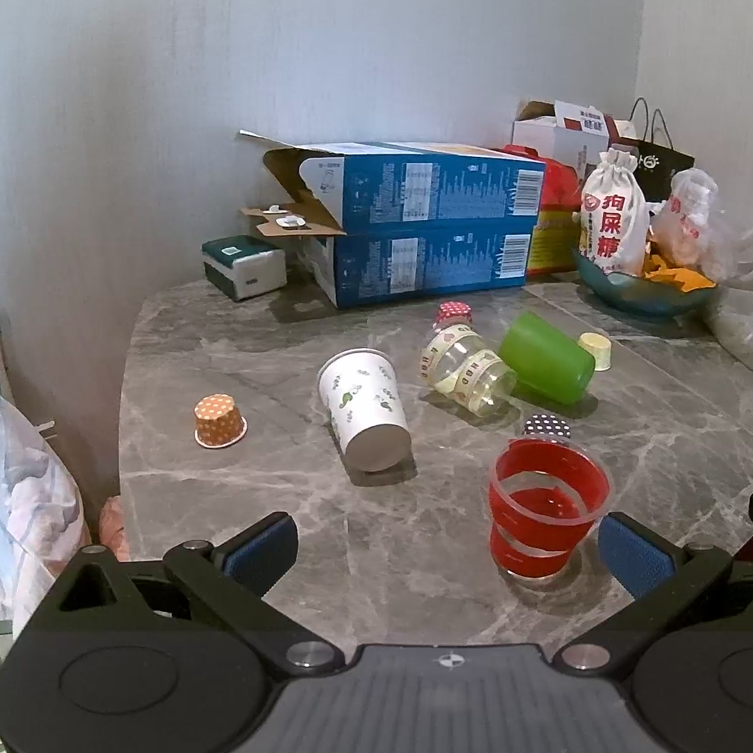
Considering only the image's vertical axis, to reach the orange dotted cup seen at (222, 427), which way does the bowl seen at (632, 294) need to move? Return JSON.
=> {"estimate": "down"}
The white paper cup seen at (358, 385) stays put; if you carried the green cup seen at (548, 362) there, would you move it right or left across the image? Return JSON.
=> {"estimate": "left"}
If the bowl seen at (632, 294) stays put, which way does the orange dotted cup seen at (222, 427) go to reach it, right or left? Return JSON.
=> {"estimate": "right"}
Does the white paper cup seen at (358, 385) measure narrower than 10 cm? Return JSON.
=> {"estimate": true}
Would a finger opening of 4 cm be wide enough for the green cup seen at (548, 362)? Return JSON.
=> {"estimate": false}
